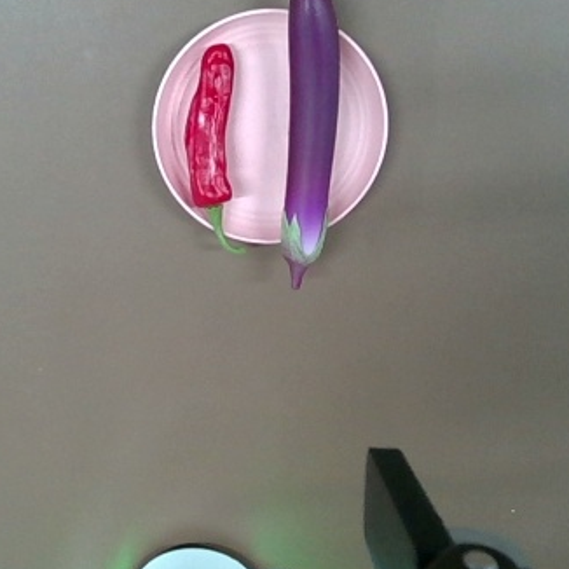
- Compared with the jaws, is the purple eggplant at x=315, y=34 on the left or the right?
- Going by the photo, right.
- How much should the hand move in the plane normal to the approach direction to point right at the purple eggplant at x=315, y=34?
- To line the gripper up with the purple eggplant at x=315, y=34 in its own frame, it should move 89 mm to the right and 181 mm up.
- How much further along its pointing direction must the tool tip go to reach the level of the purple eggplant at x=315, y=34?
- 361 mm ahead.
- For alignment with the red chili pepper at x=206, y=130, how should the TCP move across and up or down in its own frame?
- It's 7 mm to the right and 112 mm up.
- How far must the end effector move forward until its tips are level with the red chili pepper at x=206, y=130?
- Approximately 407 mm.
